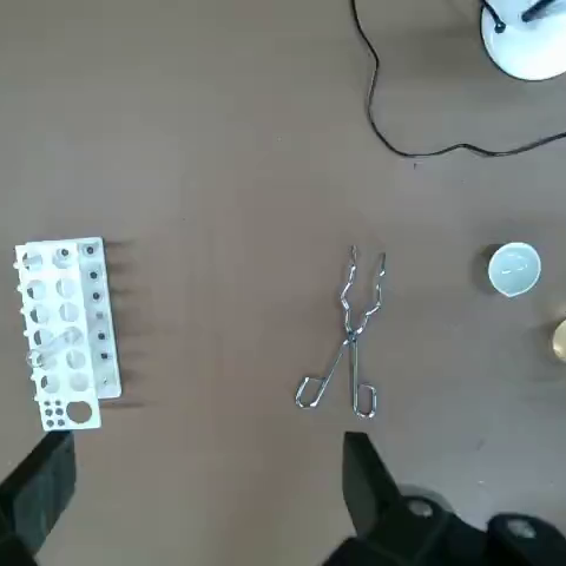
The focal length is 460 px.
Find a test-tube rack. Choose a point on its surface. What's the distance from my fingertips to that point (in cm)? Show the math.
Where the fingertips would meet: pixel (212, 437), depth ≈ 15.6 cm
Test-tube rack: pixel (65, 335), depth ≈ 52.2 cm
Ahead = object depth − fingertip depth = 52.2 − 15.6 = 36.6 cm
Right of the fingertips ≈ -18.8 cm
Down from the fingertips ≈ 0.2 cm
Total distance = √(ahead² + right² + down²) = √(36.6² + (-18.8)² + 0.2²) = 41.1 cm
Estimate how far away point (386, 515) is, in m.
0.09
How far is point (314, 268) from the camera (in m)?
0.60
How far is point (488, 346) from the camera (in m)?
0.61
